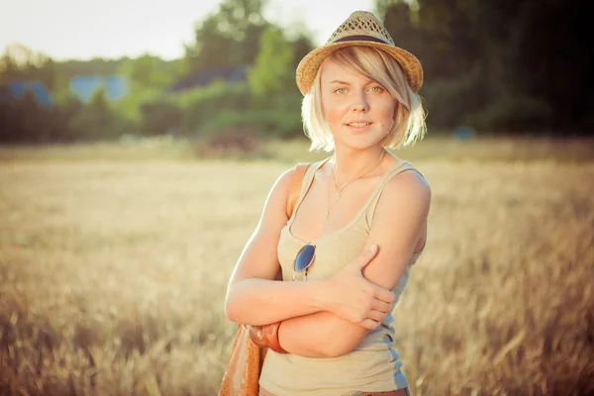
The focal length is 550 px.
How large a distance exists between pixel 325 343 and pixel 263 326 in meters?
0.26

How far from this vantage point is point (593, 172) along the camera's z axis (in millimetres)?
13383

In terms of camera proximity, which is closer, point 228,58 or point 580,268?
point 580,268

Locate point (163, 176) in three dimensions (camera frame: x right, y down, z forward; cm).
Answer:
(-392, -63, 1614)

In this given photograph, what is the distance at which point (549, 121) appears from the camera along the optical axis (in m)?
32.0

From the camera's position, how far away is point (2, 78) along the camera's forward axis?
3070 centimetres

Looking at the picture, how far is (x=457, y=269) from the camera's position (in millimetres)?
5566

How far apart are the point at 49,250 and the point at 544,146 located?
66.3ft

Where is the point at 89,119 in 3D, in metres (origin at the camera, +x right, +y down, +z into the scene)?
(-16.27, -6.17, 42.97)

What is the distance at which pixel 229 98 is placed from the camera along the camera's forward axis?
48.6 meters

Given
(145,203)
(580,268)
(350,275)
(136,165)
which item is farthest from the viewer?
(136,165)

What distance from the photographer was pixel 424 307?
172 inches

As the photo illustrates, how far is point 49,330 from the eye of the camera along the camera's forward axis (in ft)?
12.2

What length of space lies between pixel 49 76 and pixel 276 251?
42.2 metres

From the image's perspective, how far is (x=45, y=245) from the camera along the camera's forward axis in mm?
7039

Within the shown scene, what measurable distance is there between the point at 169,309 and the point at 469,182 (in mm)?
10004

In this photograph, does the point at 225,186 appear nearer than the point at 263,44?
Yes

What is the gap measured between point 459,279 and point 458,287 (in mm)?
330

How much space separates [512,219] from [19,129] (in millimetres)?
32831

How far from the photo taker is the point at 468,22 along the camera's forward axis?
1531 inches

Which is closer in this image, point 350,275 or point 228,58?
point 350,275

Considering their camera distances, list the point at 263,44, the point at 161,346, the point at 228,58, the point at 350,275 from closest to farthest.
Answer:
1. the point at 350,275
2. the point at 161,346
3. the point at 263,44
4. the point at 228,58

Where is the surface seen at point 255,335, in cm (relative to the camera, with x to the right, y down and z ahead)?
(-15, 52, 206)
